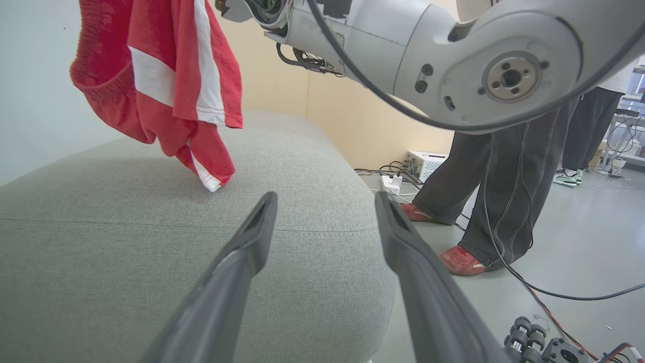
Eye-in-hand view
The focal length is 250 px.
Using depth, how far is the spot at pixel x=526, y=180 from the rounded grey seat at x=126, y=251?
866 millimetres
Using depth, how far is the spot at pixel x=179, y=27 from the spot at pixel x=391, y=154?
1494 millimetres
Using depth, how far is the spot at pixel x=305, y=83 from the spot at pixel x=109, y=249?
1261 millimetres
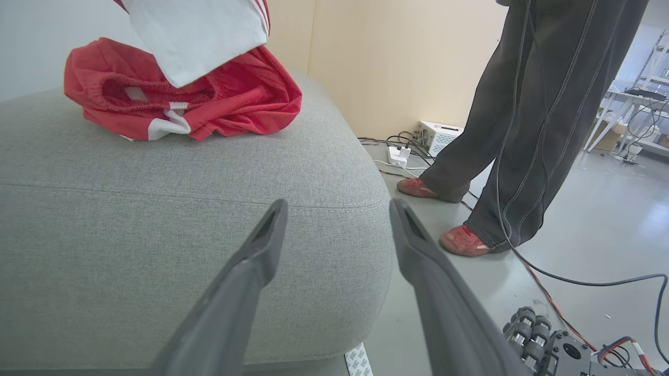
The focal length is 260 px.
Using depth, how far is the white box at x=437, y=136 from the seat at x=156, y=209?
1449 millimetres
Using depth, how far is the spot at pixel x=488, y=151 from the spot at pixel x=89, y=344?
981 millimetres
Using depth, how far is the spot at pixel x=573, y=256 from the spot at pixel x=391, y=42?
1195 millimetres
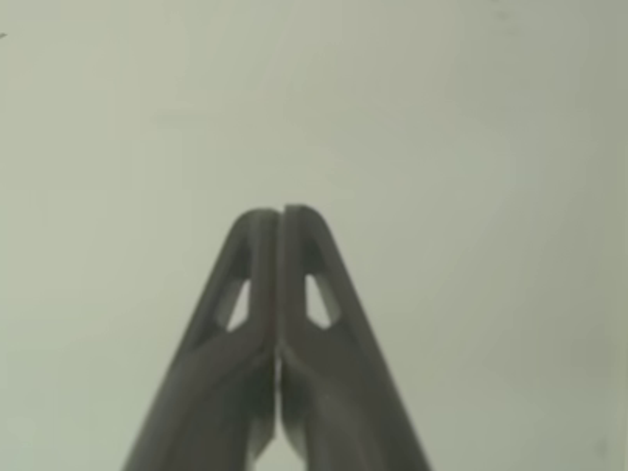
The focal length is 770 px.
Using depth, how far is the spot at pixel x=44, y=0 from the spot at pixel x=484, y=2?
332 millimetres
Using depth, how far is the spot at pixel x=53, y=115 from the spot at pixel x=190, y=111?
101 millimetres
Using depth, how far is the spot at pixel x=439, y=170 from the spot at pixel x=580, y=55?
150 millimetres
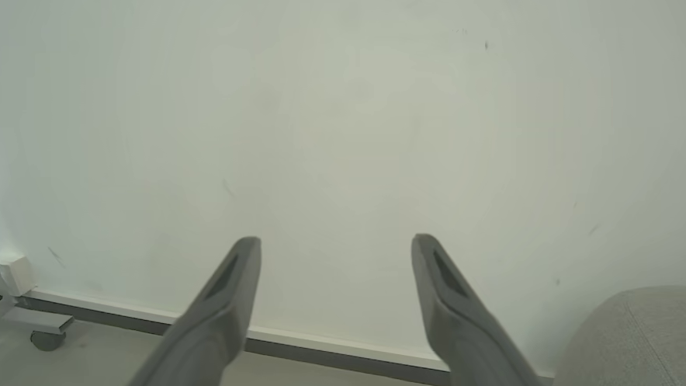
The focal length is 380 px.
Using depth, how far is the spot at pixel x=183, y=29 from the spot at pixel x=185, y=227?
331 millimetres
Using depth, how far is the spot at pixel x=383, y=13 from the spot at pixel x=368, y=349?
549 millimetres
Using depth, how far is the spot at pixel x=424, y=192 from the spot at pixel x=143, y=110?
485 millimetres
